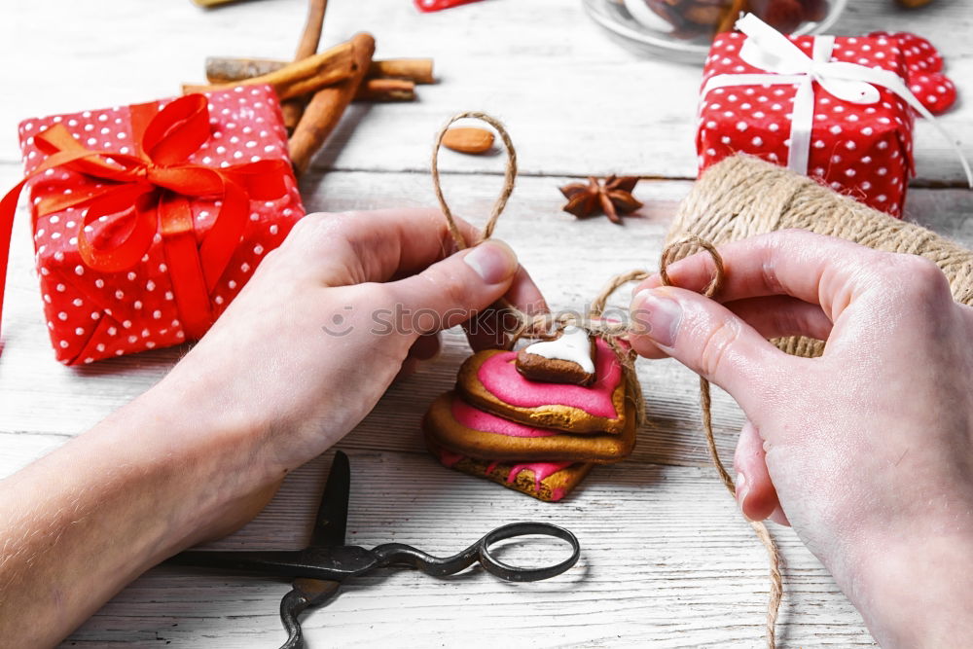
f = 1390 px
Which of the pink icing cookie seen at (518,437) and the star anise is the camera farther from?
star anise
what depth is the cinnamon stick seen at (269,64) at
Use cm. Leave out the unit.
62.1
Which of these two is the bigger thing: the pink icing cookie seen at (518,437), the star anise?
pink icing cookie
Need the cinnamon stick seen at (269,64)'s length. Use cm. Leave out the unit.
10.1
